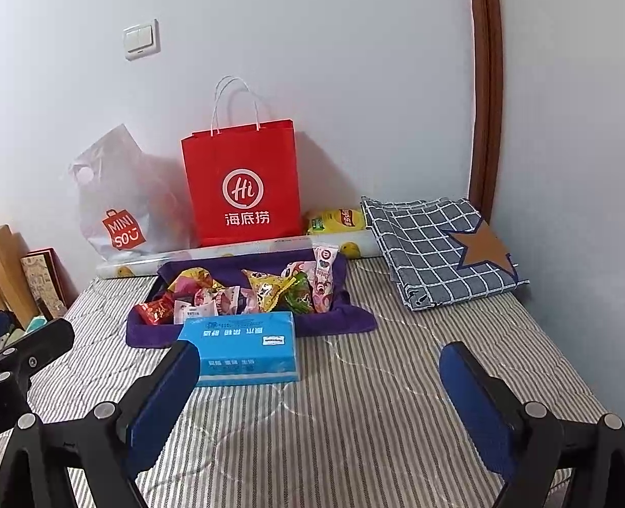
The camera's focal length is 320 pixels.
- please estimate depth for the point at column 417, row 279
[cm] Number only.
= 51.0
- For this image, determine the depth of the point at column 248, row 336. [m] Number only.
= 0.377
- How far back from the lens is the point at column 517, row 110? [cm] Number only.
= 53.8
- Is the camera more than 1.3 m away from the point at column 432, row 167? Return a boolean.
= False
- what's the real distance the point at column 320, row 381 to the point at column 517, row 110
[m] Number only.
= 0.674
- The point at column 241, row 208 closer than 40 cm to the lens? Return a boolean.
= False
